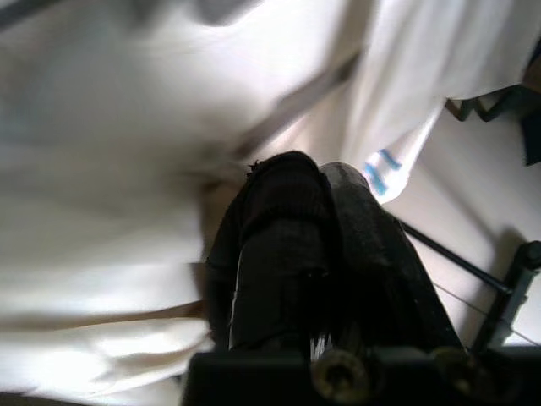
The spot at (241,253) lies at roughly 6.3 cm from the camera.
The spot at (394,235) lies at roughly 6.3 cm from the camera.
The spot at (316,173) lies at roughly 7.4 cm from the camera.
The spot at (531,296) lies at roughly 63.3 cm from the camera.
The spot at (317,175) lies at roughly 7.3 cm from the camera.
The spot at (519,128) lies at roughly 84.8 cm from the camera.
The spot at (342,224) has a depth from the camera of 6.3 cm.
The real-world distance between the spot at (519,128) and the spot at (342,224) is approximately 100.9 cm.
